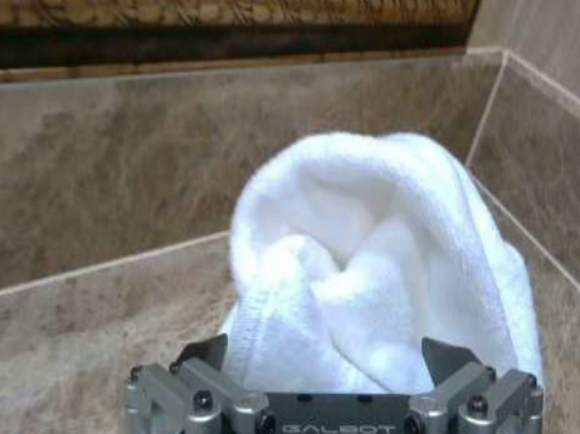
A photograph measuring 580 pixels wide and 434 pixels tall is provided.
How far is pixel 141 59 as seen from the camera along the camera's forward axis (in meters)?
0.27

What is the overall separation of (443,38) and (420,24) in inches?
1.57

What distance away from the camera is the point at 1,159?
0.25 m

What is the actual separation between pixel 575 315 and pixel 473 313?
0.905ft

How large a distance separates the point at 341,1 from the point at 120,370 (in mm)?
250

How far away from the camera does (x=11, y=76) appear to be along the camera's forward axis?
239 mm

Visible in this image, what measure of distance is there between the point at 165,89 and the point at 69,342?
14.3 cm

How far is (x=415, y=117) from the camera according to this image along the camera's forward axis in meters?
0.42

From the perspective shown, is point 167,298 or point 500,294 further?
point 167,298

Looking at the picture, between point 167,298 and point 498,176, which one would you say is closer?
point 167,298

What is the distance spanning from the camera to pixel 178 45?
0.894 ft

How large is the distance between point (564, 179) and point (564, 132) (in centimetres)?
3.6

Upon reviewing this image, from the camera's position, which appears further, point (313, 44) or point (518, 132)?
point (518, 132)

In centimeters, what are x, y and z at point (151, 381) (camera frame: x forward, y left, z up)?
(14.1, 4.7, -4.2)

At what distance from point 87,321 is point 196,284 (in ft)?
0.26

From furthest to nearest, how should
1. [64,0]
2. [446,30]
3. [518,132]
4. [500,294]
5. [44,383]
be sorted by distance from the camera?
[518,132], [446,30], [44,383], [64,0], [500,294]

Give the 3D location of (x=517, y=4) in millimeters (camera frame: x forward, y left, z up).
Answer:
(432, -248, 174)

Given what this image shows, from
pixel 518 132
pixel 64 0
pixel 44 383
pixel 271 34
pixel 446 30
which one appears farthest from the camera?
pixel 518 132

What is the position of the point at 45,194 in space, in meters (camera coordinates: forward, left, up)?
(0.275, 0.161, 0.011)

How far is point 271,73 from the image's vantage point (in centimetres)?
31.3

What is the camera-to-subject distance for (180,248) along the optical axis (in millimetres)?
346

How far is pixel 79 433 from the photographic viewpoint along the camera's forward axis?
24.6 cm

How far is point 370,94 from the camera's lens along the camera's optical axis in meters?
0.37
